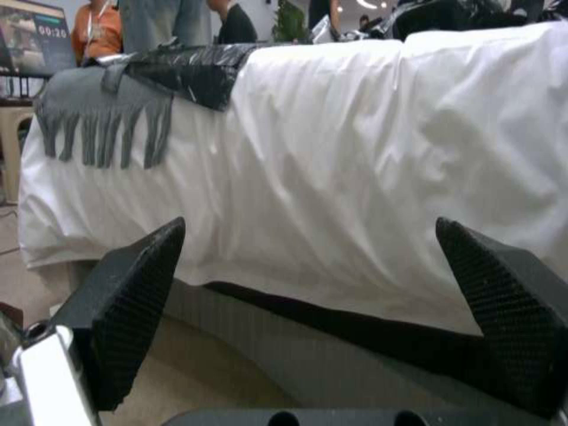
[request] What's the depth to the surface at x=68, y=45 in mm? Roughly is fine. Answer in JSON.
[reply] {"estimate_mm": 1846}
[request] What's the depth to the surface at x=403, y=355 in mm? Roughly is fine. Answer in JSON.
[reply] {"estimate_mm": 433}
[request] What's the depth to the surface at x=74, y=44 in mm? Roughly is fine. Answer in JSON.
[reply] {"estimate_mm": 2089}
[request] What's the depth to the surface at x=281, y=268 in mm? Roughly is fine. Answer in JSON.
[reply] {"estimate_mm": 449}
